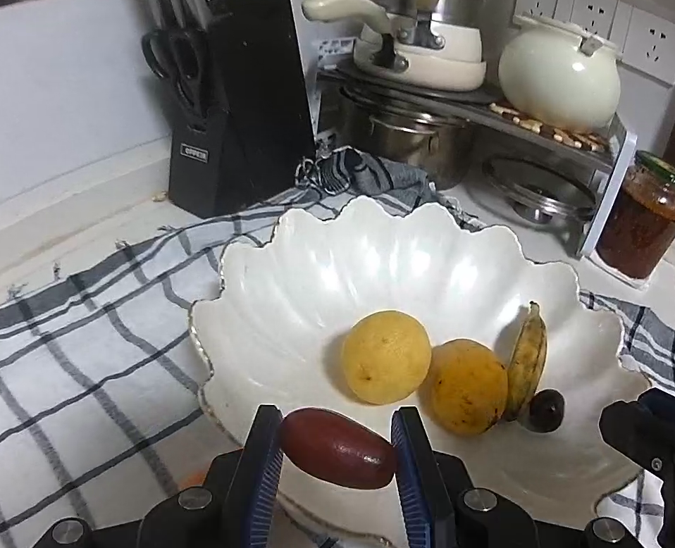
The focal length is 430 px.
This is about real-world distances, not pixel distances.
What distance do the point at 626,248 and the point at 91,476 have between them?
570mm

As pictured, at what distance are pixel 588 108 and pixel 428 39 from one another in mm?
205

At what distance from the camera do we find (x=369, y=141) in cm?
52.6

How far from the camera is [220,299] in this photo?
254 millimetres

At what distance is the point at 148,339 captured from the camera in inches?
11.69

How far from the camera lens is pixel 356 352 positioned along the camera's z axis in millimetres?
244

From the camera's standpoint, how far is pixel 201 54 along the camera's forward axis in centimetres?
32.3

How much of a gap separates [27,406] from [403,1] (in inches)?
21.76

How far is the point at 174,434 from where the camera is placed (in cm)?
23.9

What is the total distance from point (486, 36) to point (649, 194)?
0.344 m

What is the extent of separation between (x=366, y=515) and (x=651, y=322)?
360 mm

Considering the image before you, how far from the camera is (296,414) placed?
0.110 m

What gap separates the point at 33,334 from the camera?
27.9cm

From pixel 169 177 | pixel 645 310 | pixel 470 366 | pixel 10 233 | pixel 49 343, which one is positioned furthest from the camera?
pixel 169 177

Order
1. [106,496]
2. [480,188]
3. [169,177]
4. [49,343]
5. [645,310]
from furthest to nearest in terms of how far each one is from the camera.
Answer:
1. [480,188]
2. [169,177]
3. [645,310]
4. [49,343]
5. [106,496]

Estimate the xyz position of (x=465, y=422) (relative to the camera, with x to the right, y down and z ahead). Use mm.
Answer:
(75, 85, 234)

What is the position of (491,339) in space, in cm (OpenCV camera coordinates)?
(12.3, 5.1, 32.8)

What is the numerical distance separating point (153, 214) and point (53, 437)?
0.280 meters

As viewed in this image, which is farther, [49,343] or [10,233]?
[10,233]

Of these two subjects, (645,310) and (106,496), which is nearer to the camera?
(106,496)

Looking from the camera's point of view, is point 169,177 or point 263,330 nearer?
point 263,330

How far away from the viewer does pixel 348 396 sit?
0.271 metres

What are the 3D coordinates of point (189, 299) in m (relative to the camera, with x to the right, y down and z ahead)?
(-0.120, 0.020, 0.337)
